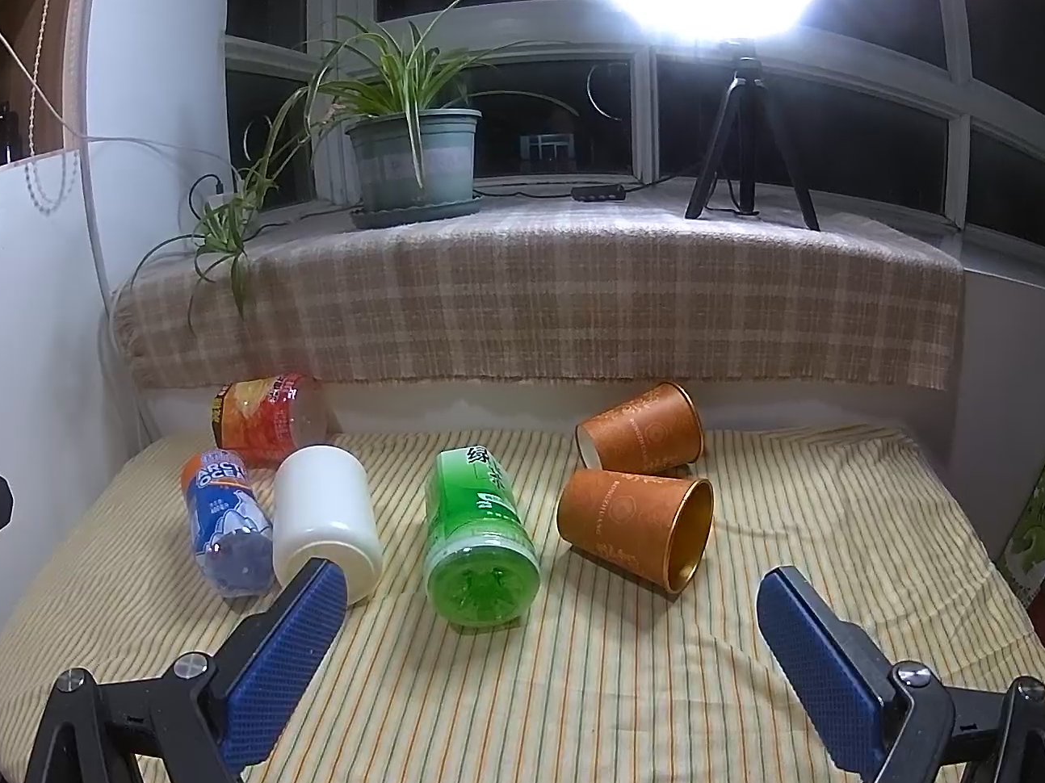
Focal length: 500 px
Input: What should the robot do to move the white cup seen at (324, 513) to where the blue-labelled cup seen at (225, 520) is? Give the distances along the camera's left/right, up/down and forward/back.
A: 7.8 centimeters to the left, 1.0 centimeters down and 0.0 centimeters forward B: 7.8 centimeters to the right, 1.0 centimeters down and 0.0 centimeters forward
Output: A: 7.8 centimeters to the left, 1.0 centimeters down and 0.0 centimeters forward
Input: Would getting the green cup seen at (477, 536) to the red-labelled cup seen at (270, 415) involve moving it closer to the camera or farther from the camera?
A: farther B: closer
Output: A: farther
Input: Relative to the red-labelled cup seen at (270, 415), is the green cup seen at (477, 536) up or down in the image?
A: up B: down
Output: B: down
